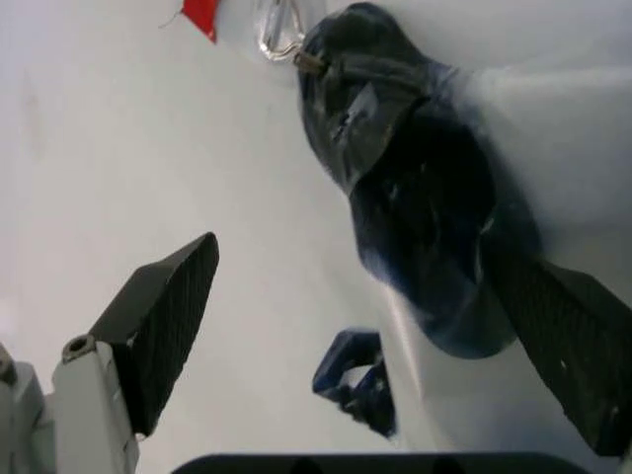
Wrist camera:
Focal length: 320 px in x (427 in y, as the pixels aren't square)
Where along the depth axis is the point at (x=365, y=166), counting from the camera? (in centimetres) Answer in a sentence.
Looking through the camera, the point at (x=365, y=166) is about 10.8 cm away.

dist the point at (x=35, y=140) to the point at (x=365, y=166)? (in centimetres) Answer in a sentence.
The segment joining the point at (x=35, y=140) and the point at (x=365, y=166) has a length of 34.9 cm.

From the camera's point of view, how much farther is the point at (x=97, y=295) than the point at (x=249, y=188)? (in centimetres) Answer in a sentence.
From the viewpoint, the point at (x=97, y=295) is farther than the point at (x=249, y=188) by approximately 15.9 cm.

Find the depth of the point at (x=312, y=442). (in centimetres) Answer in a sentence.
The photo places the point at (x=312, y=442) at a depth of 23.4 cm.

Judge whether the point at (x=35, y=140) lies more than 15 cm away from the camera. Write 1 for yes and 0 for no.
1

